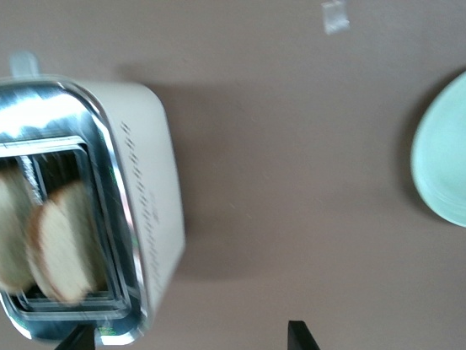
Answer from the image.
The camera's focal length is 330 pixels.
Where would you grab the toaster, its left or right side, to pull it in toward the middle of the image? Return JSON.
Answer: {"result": "right"}
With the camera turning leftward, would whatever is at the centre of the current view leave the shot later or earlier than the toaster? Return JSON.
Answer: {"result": "earlier"}
